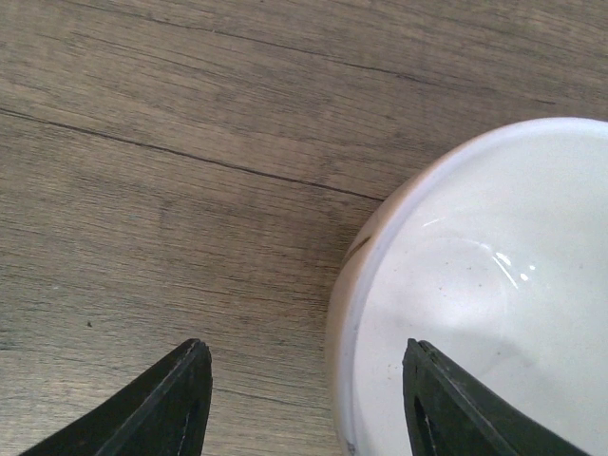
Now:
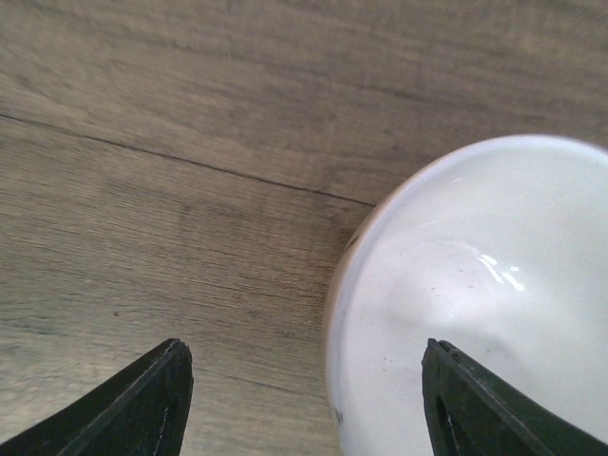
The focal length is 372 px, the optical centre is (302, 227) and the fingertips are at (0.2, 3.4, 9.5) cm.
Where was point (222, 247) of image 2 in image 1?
[209, 247]
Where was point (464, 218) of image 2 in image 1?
[477, 212]
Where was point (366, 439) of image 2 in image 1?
out of view
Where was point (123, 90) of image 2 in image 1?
[90, 69]
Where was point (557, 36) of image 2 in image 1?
[568, 14]
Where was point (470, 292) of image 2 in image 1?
[481, 291]
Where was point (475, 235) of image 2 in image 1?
[486, 230]
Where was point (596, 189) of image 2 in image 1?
out of view
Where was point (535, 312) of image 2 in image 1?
[551, 312]
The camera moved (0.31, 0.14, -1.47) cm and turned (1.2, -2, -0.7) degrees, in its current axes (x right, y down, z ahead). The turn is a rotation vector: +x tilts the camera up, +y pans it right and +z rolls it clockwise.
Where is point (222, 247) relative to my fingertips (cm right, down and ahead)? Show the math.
Match in image 1: (209, 247)
Lens distortion: small
Without the rotation = (209, 247) rotated by (-1.2, 2, 0.7) degrees = (222, 254)
Disparity in y = 254 - 247 = 7 px, too small to triangulate
Estimated depth: about 14.7 cm
Right of the camera = (x - centre x) * depth / focal length = (222 - 302) * 14.7 / 372 = -3.2 cm
Down from the camera = (y - centre y) * depth / focal length = (247 - 227) * 14.7 / 372 = 0.8 cm
Offset = (right, down, depth) - fingertips = (-3.2, 0.8, 14.7) - (0.2, 3.4, 9.5) = (-3.4, -2.6, 5.2) cm
Between the fingers? no
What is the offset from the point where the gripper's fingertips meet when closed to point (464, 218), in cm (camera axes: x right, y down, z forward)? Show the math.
Match in image 1: (477, 212)
Lens distortion: small
Without the rotation = (477, 212) rotated by (-1.2, 2, 0.7) degrees = (493, 222)
Disparity in x = 493 - 464 = 29 px
Pixels from centre = 493 - 302 = 191 px
Depth = (focal length * move right - pixels from centre * move ahead) / disparity = (372 * 0.31 - 191 * (-1.47)) / 29 = (115.32 - (-280.77)) / 29 = 396.09 / 29 = 13.7 cm
Right of the camera = (x - centre x) * depth / focal length = (464 - 302) * 13.7 / 372 = 6.0 cm
Down from the camera = (y - centre y) * depth / focal length = (218 - 227) * 13.7 / 372 = -0.3 cm
Offset = (right, down, depth) - fingertips = (6.0, -0.3, 13.7) - (0.2, 3.4, 9.5) = (5.8, -3.7, 4.2) cm
Between the fingers? no
